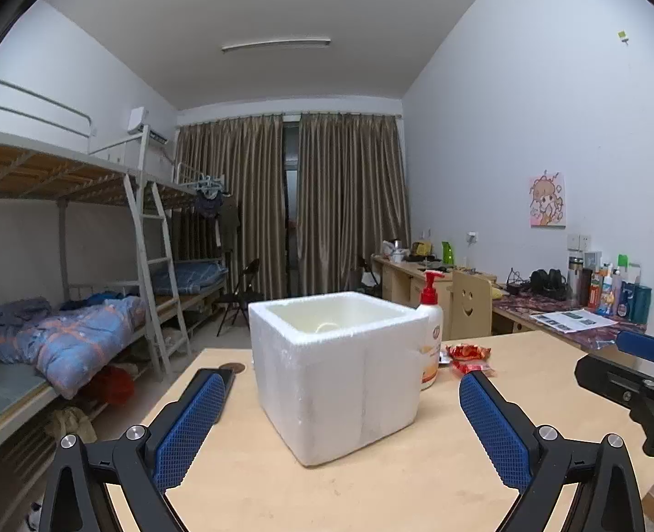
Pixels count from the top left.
Prompt: Using depth, how far is the surface at 425,412 from the white foam box near 339,374? [millimeters] Answer in JSON.
Response: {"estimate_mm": 196}

Prompt: From the surface at 320,379, how far is the surface at 244,89? [millimeters] Answer in JSON.
Response: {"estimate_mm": 4105}

Prompt: I want the one farther from the camera, the wooden table near 385,498 or the surface at 341,188. Answer in JSON.
Response: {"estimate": "surface at 341,188"}

